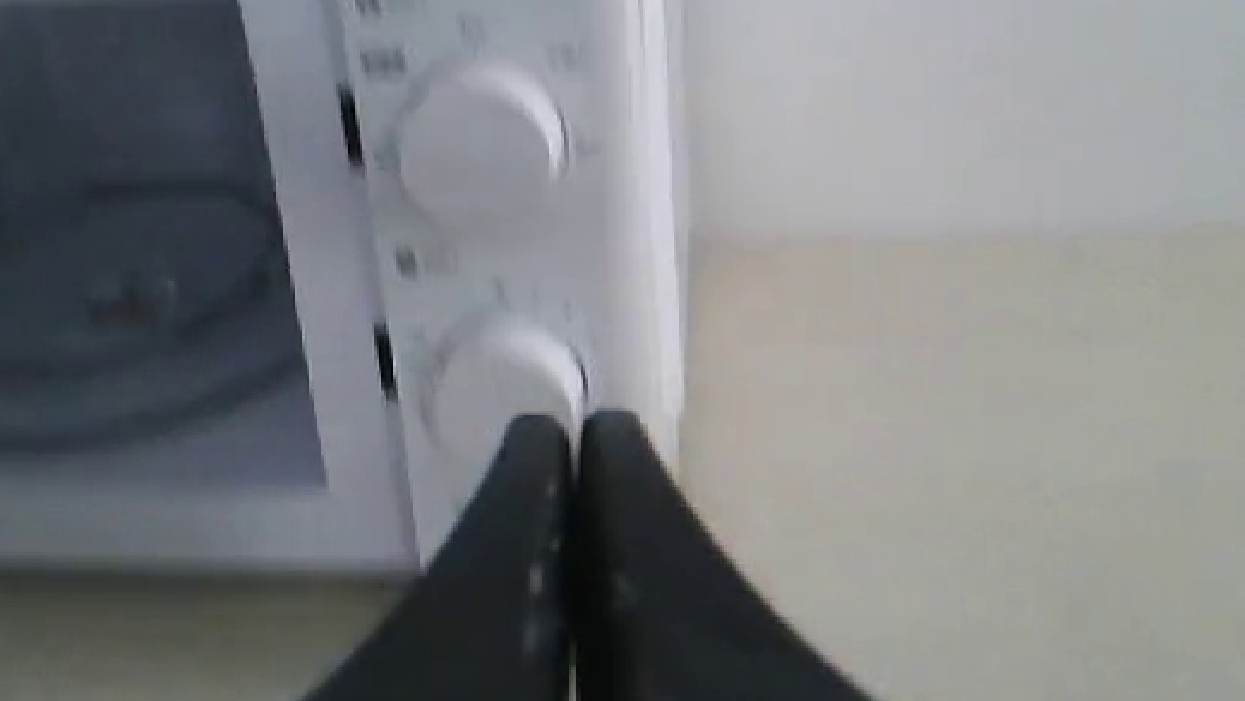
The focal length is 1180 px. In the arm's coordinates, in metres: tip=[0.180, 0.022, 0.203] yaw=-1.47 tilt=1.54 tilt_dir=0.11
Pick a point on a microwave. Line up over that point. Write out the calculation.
Microwave: pixel (488, 18)
Where the gripper would land: below the picture
Offset right in the picture ~ -0.023 m
Offset up in the picture ~ 0.218 m
Picture right, in the arm's axes = (cos(yaw), sin(yaw)) = (cos(-1.47), sin(-1.47)) = (0.101, -0.995)
Picture up, in the arm's axes = (-sin(yaw), cos(yaw)) = (0.995, 0.101)
Move = offset right * picture right + offset up * picture up = -0.023 * (0.101, -0.995) + 0.218 * (0.995, 0.101) = (0.215, 0.045) m
Goal = tip + move = (0.180, 0.022) + (0.215, 0.045) = (0.395, 0.067) m
Length of the move = sqrt(0.215**2 + 0.045**2) = 0.220 m
Lined up before moving (within 0.02 m)? 0.220 >= 0.02, so no
